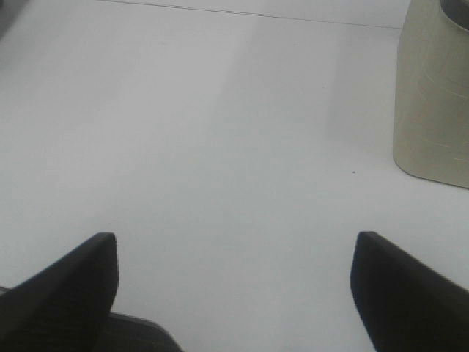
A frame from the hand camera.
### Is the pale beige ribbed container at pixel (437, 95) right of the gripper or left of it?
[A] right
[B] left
A

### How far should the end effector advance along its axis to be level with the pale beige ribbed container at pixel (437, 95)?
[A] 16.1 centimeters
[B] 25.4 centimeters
B

